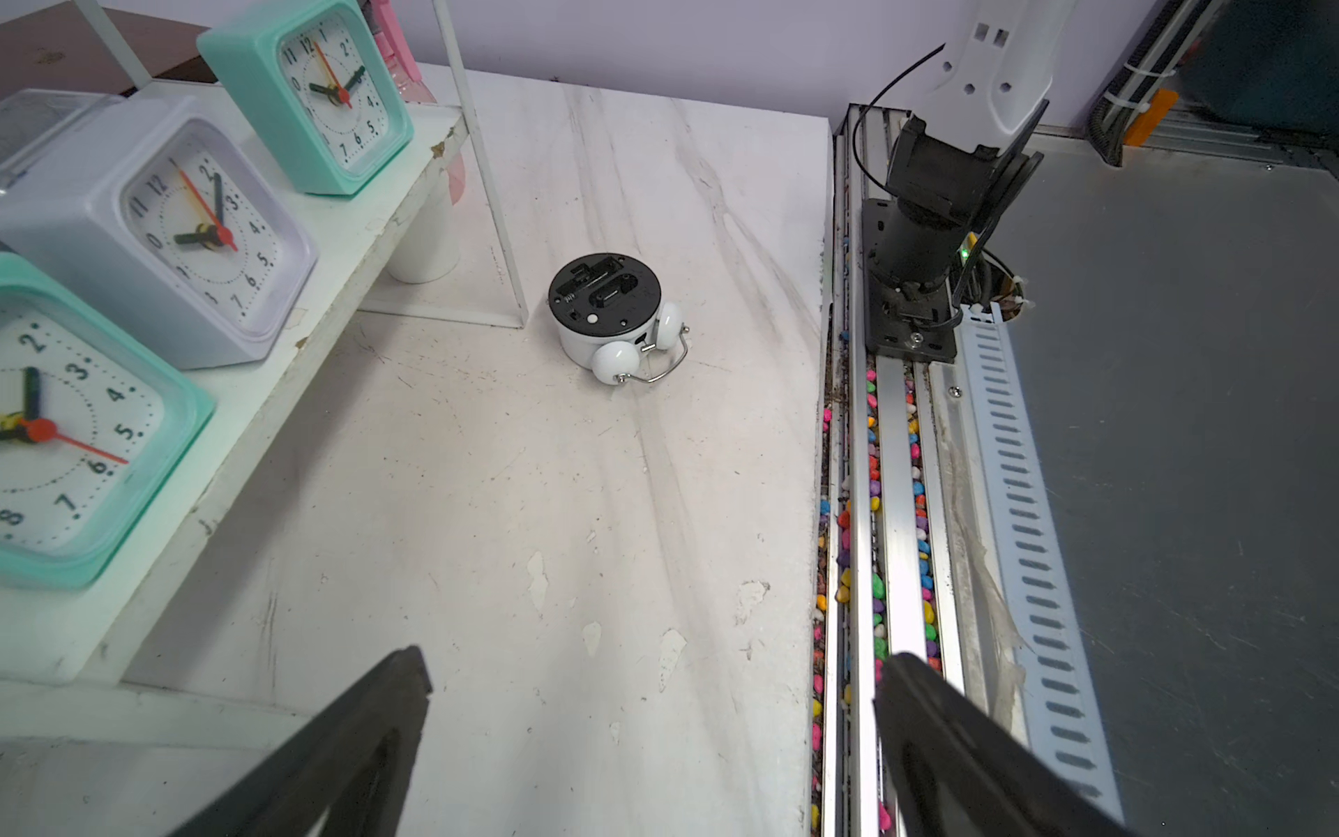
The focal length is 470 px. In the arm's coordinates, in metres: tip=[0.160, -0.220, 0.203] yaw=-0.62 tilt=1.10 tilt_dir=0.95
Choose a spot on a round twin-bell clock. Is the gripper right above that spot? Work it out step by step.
Round twin-bell clock: pixel (616, 311)
Spot straight below the gripper: (664, 742)
Gap right in the image ≈ -0.034 m
Gap up in the image ≈ 0.252 m
Image right, in the arm's axes = (cos(yaw), sin(yaw)) = (cos(-0.62), sin(-0.62)) = (0.814, -0.581)
Image up, in the arm's axes = (-sin(yaw), cos(yaw)) = (0.581, 0.814)
Move = gap right * image right + gap up * image up = -0.034 * (0.814, -0.581) + 0.252 * (0.581, 0.814) = (0.119, 0.225) m
Target = tip + move = (0.160, -0.220) + (0.119, 0.225) = (0.279, 0.005) m
Length of the move = sqrt(0.119^2 + 0.225^2) = 0.255 m
Lined up (within 0.02 m)? 0.255 >= 0.02, so no
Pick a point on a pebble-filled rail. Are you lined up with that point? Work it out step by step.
Pebble-filled rail: pixel (877, 543)
Spot straight below the gripper: (664, 742)
Gap right in the image ≈ 0.145 m
Gap up in the image ≈ 0.106 m
Image right, in the arm's axes = (cos(yaw), sin(yaw)) = (cos(-0.62), sin(-0.62)) = (0.814, -0.581)
Image up, in the arm's axes = (-sin(yaw), cos(yaw)) = (0.581, 0.814)
Move = gap right * image right + gap up * image up = 0.145 * (0.814, -0.581) + 0.106 * (0.581, 0.814) = (0.180, 0.002) m
Target = tip + move = (0.160, -0.220) + (0.180, 0.002) = (0.340, -0.218) m
Length of the move = sqrt(0.180^2 + 0.002^2) = 0.180 m
Lined up (within 0.02 m)? 0.180 >= 0.02, so no
